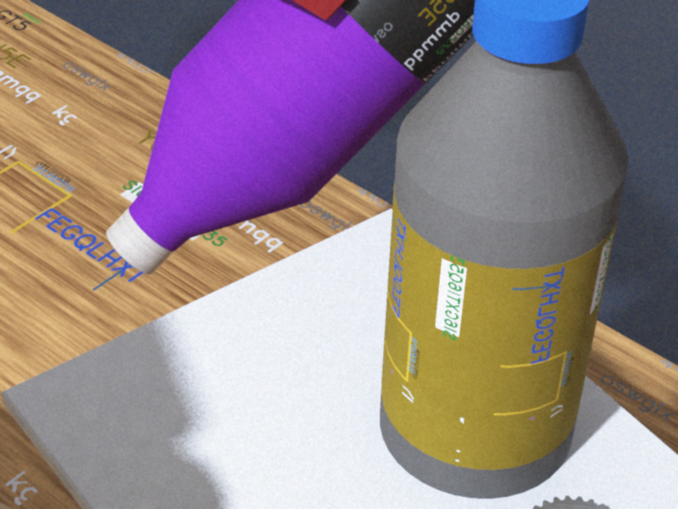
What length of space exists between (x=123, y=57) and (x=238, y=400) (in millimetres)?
687

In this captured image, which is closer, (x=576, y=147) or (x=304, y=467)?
(x=576, y=147)

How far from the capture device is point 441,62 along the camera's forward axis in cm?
64.4

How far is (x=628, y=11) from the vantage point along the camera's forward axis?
250.3cm

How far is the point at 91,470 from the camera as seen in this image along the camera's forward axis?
18.72 inches

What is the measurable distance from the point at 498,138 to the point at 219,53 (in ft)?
0.89

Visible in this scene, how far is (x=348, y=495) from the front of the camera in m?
0.47

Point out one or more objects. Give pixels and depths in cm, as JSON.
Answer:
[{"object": "bottle", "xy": [498, 254], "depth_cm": 39.9}]

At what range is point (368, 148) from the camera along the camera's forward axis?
2.20 m

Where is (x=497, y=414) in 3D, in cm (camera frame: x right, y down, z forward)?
(4.9, 4.9, 44.3)

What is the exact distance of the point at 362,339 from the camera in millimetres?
524

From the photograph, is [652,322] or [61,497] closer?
[61,497]

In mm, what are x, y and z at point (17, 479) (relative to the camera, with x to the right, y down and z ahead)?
(-185, 129, 823)

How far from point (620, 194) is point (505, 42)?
2.50 inches

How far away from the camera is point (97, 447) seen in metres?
0.48

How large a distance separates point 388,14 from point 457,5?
0.102 feet

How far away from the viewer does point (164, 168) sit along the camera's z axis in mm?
652

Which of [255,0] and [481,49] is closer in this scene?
[481,49]
